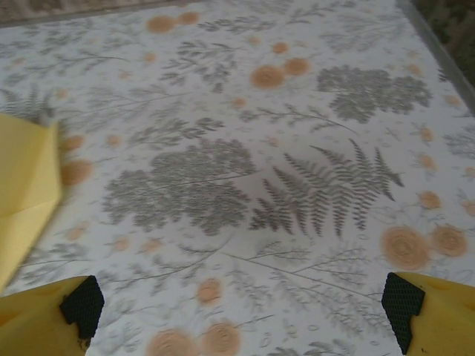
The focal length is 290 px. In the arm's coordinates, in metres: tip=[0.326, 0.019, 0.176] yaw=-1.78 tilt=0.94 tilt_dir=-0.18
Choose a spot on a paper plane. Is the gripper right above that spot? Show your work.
Paper plane: at (26, 185)
Going straight down, the gripper lands at: (251, 316)
Gap right in the image ≈ -0.219 m
Gap up in the image ≈ 0.120 m
Image right, in the arm's axes = (cos(yaw), sin(yaw)) = (cos(-1.78), sin(-1.78)) = (-0.208, -0.978)
Image up, in the arm's axes = (-sin(yaw), cos(yaw)) = (0.978, -0.208)
Move = gap right * image right + gap up * image up = -0.219 * (-0.208, -0.978) + 0.120 * (0.978, -0.208) = (0.163, 0.189) m
New position = tip + move = (0.326, 0.019) + (0.163, 0.189) = (0.489, 0.208) m
Distance to move = sqrt(0.163^2 + 0.189^2) = 0.250 m
Lined up (within 0.02 m)? 0.250 >= 0.02, so no
